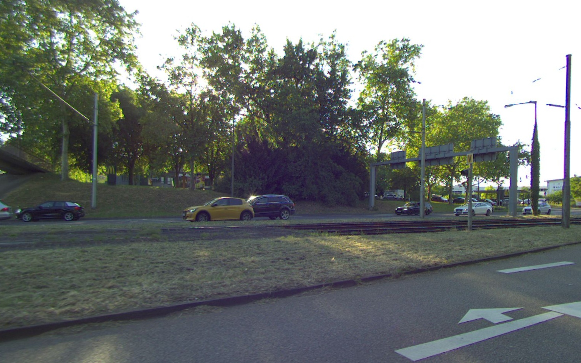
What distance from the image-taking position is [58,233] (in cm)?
1290

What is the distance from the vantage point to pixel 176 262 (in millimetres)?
7476

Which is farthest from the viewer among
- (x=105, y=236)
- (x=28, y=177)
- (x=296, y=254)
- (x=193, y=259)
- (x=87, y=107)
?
(x=28, y=177)

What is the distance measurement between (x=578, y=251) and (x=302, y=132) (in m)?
35.7

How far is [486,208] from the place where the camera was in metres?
38.9

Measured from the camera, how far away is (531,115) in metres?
33.5

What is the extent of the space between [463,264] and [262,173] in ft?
111

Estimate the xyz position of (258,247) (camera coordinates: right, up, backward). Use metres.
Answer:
(-0.82, -1.64, -9.66)

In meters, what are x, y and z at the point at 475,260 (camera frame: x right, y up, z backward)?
(4.37, -1.78, -8.69)

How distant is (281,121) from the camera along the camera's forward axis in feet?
136

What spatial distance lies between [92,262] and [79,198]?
30969mm

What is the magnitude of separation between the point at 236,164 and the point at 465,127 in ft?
114

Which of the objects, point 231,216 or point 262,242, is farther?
point 231,216

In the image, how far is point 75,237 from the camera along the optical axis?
11825mm

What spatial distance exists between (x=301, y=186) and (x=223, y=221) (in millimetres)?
25912

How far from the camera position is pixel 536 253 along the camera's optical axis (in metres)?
10.4

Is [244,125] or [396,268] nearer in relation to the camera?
[396,268]

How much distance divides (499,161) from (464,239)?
6091 centimetres

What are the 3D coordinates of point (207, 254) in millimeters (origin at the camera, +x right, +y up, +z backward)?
(-1891, -1598, -8449)

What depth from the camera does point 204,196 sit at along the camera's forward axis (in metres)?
39.5

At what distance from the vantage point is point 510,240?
11.9 metres

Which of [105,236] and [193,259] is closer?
[193,259]

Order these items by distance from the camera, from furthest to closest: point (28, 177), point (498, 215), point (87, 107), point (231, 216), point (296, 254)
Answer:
point (28, 177)
point (87, 107)
point (498, 215)
point (231, 216)
point (296, 254)
